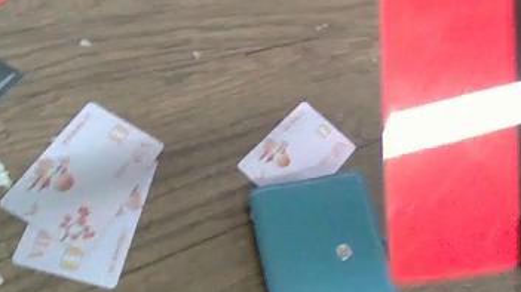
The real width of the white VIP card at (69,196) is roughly 5.3 cm.
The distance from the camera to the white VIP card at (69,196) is 32.8 cm.
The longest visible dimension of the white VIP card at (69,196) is 8.4 cm.
